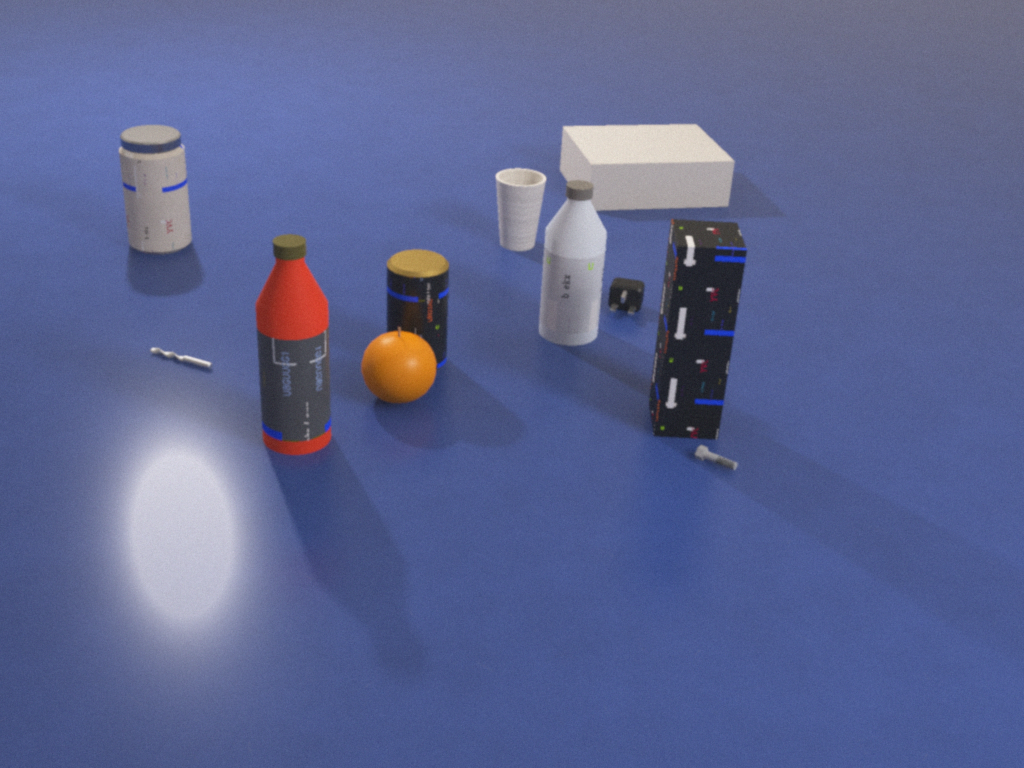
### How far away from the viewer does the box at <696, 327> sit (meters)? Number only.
1.21

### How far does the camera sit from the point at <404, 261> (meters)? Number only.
1.32

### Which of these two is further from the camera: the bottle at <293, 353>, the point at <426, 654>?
bottle at <293, 353>

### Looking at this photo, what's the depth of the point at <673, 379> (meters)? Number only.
1.24

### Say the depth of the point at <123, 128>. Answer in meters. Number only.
2.02

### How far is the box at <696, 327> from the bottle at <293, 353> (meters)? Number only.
0.38

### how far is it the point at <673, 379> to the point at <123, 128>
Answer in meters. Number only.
1.18

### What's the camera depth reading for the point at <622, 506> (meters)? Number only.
1.16

